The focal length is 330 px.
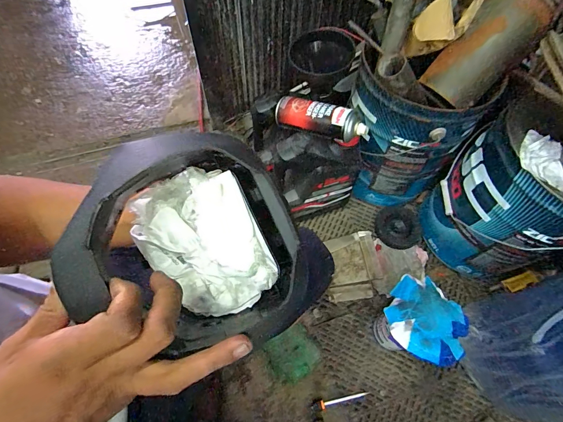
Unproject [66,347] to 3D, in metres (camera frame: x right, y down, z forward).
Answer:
(-0.126, 0.080, 0.194)

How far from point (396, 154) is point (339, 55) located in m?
0.252

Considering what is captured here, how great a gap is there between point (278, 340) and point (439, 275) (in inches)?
17.52

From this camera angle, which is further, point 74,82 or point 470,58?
point 74,82

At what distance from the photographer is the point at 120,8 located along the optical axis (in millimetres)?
1394

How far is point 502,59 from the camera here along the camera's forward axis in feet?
2.005

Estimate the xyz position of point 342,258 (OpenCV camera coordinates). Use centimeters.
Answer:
(16.0, 12.3, 86.5)

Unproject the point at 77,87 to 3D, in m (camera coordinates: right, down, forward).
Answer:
(-0.721, -0.438, 1.167)

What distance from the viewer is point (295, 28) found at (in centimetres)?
84.7

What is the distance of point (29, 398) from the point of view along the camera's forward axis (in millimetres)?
190

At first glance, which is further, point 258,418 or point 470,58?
point 258,418

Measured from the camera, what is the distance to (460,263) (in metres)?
0.813

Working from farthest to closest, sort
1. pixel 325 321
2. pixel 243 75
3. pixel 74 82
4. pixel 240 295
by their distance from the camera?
pixel 74 82
pixel 243 75
pixel 325 321
pixel 240 295

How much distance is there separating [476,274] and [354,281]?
30.5 cm

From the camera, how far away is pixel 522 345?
1.827ft

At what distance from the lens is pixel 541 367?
0.532 metres

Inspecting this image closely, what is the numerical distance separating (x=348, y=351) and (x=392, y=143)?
0.485 meters

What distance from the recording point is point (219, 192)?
26.8 centimetres

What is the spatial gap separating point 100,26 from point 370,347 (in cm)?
153.6

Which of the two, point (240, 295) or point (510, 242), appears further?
point (510, 242)

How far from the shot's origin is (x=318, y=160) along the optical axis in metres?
0.702

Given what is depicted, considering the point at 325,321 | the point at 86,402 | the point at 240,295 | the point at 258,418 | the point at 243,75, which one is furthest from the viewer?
the point at 243,75

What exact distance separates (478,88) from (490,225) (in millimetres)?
269
